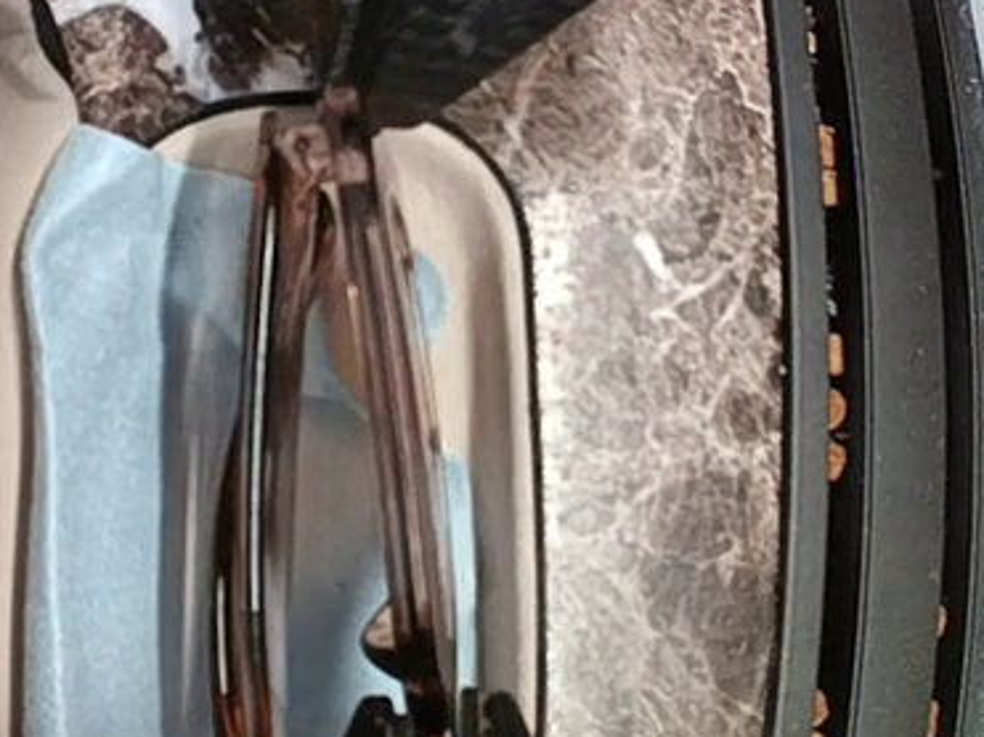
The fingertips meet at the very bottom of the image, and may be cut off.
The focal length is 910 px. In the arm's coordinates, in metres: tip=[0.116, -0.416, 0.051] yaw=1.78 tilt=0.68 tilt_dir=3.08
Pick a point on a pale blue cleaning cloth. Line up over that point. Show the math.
Pale blue cleaning cloth: pixel (136, 237)
Spot straight below the gripper: (439, 729)
Offset right in the picture: about -0.038 m
Offset up in the picture: about 0.063 m
Picture right, in the arm's axes = (cos(yaw), sin(yaw)) = (cos(1.78), sin(1.78)) = (-0.208, 0.978)
Picture up, in the arm's axes = (-sin(yaw), cos(yaw)) = (-0.978, -0.208)
Move = offset right * picture right + offset up * picture up = -0.038 * (-0.208, 0.978) + 0.063 * (-0.978, -0.208) = (-0.054, -0.050) m
New position = tip + move = (0.116, -0.416) + (-0.054, -0.050) = (0.062, -0.466) m
Distance to move = sqrt((-0.054)^2 + (-0.050)^2) = 0.074 m
Lined up to begin with (within 0.02 m)? 0.074 >= 0.02, so no
